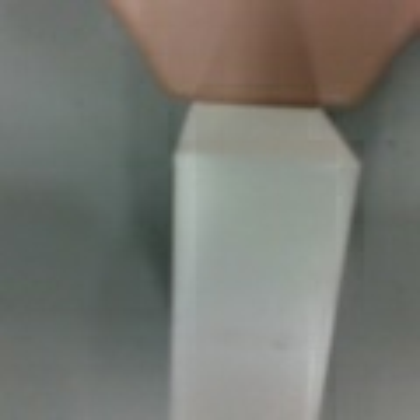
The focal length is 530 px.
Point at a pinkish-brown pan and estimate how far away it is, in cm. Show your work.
Pixel: (264, 47)
Endpoints: (145, 52), (393, 52)
Span in the image = 393 − 145 = 248 px
Actual span ≈ 3.4 cm
Distance from the camera = focal length × actual span / span in the image = 530 × 3.4 / 248 = 7.3 cm
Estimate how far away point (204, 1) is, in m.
0.071
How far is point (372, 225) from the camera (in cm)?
10.3
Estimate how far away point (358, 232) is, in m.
0.103
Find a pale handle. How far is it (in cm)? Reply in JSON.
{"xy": [264, 264], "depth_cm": 5.9}
